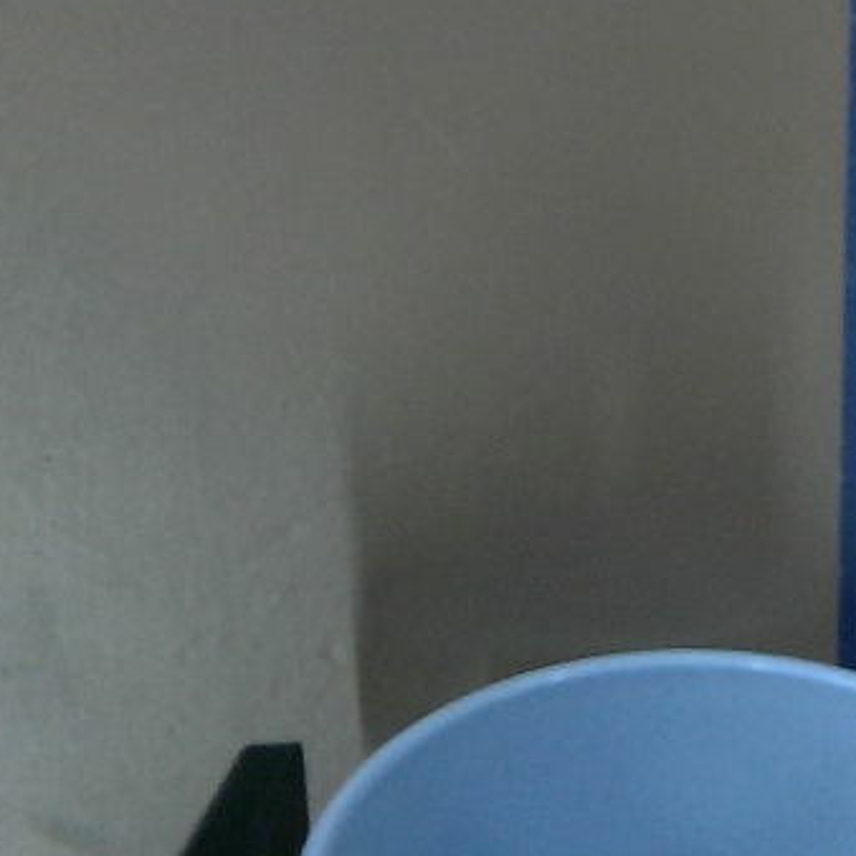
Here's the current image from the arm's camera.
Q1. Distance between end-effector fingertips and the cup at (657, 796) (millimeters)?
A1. 13 millimeters away.

